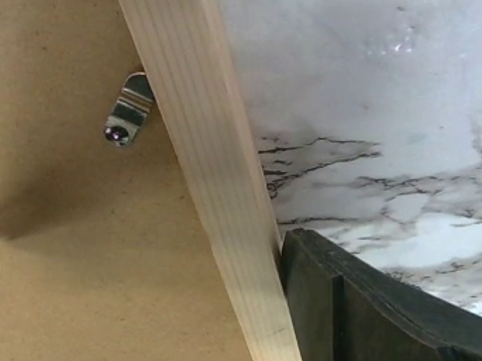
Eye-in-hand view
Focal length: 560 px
How far forward, along the gripper's axis, is the small metal clip seen at [136, 100] from the tips of the jaws?
1.7 cm

